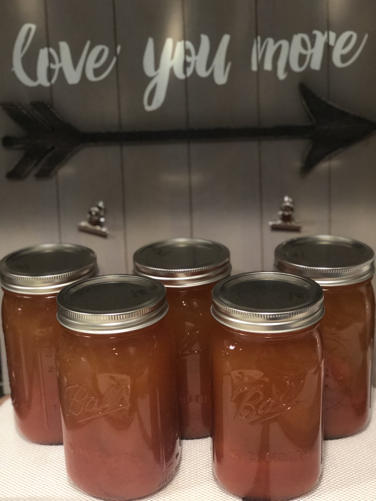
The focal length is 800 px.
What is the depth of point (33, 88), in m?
0.836
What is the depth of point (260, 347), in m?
0.642
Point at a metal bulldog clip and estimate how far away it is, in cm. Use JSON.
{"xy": [95, 221], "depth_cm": 86.0}
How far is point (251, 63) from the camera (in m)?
0.815
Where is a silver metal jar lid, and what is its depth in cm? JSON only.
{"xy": [268, 302], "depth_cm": 65.3}
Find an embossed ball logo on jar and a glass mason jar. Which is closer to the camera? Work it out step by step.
Embossed ball logo on jar: at (263, 395), depth ~ 64.5 cm
Glass mason jar: at (189, 316), depth ~ 72.7 cm
Depths: 64.5 < 72.7
Closer to the camera: embossed ball logo on jar
